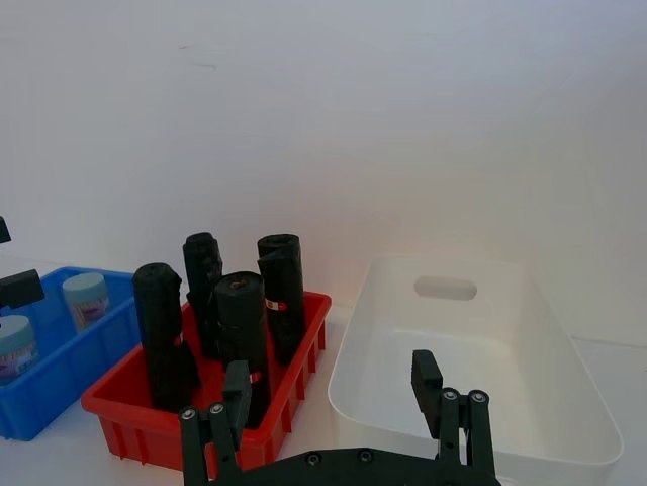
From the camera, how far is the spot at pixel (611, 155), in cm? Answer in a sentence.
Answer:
It's roughly 45.1 cm from the lens.
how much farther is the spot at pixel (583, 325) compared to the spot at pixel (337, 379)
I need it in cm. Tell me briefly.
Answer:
Estimated 20.7 cm.
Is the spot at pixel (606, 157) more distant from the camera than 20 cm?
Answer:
yes
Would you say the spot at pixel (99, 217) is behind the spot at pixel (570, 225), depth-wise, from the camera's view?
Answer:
yes
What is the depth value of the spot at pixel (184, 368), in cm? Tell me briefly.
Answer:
Around 40.9 cm.
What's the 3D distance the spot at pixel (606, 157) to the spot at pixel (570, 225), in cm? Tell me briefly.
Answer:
Straight line: 8.7 cm.
